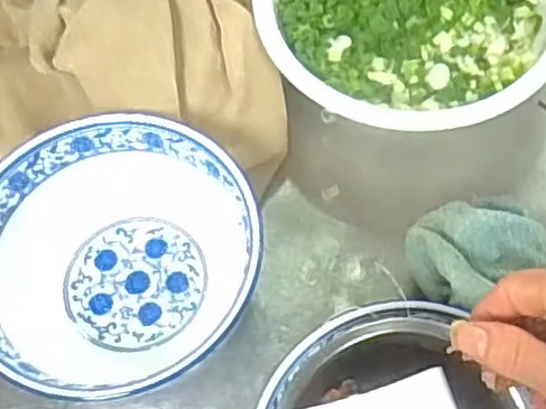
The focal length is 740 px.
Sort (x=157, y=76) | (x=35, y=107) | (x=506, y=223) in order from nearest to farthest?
(x=506, y=223), (x=157, y=76), (x=35, y=107)

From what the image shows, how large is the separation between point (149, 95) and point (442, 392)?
0.286 meters

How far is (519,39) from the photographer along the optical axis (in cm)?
51.9

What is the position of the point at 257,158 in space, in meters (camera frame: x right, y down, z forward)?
(-0.010, -0.031, 0.512)

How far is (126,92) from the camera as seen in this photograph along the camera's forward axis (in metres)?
0.498

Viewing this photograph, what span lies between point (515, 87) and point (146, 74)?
0.244 m

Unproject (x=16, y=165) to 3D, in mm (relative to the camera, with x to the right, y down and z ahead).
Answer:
(-152, -23, 468)

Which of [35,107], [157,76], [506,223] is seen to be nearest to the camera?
[506,223]

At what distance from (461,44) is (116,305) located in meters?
0.306

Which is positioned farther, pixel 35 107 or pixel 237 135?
pixel 35 107

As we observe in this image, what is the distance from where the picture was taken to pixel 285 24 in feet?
1.724

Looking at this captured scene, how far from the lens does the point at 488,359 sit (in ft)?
0.971

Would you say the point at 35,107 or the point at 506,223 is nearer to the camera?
the point at 506,223

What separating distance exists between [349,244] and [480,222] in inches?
3.83

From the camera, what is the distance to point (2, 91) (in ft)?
1.901

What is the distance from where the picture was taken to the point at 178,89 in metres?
0.517

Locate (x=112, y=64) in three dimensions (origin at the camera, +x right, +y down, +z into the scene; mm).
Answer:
(-102, -90, 500)

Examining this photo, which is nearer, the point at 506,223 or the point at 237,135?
the point at 506,223

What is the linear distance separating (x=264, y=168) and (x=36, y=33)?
17.5 cm

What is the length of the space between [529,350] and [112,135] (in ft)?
0.973

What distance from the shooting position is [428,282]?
43.1 centimetres

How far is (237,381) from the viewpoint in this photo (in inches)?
18.73

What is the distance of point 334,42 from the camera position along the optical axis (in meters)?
0.524
